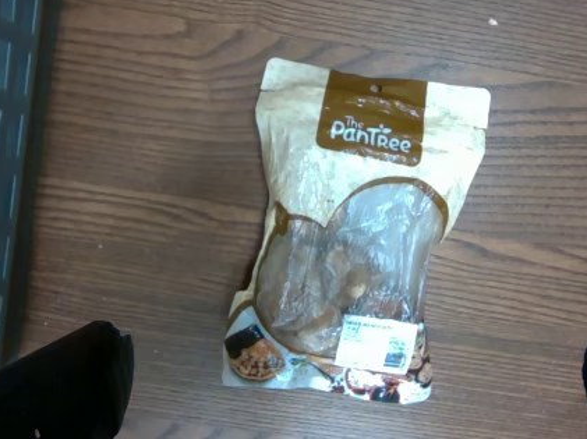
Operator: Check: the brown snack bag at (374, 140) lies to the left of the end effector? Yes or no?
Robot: No
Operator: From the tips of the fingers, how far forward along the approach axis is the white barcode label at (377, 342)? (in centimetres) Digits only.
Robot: 15.1
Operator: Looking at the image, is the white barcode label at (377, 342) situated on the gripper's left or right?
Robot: right
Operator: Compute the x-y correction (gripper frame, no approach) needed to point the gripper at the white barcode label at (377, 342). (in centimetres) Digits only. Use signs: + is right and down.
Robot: (2.0, 14.7)
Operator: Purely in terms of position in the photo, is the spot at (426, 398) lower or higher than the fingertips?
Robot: Lower
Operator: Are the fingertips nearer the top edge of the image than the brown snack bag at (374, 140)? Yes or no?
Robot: No
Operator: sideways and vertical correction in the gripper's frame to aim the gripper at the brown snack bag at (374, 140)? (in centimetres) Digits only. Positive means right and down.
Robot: (1.8, 2.9)
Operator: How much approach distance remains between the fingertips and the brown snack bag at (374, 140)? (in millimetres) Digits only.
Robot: 210
